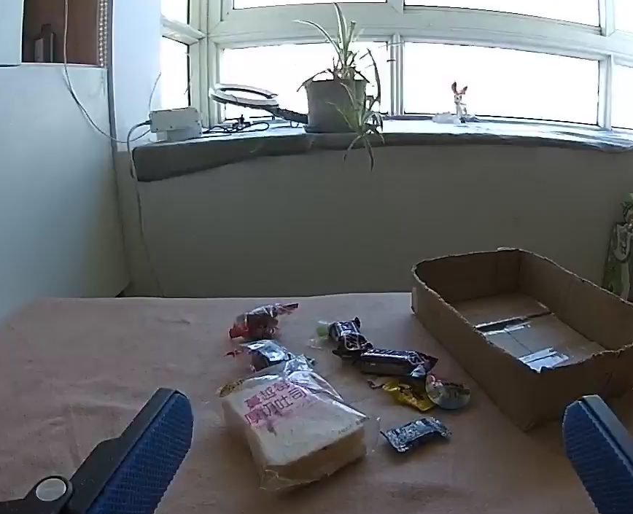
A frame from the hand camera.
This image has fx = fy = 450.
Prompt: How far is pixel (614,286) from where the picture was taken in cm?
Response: Looks like 92.0cm.

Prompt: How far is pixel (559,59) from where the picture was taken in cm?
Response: Looks like 148.8cm.

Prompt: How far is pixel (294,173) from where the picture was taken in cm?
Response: Looks like 94.3cm.

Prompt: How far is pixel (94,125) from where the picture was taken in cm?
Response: Looks like 87.3cm.

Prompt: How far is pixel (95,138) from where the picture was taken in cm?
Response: Looks like 88.6cm.

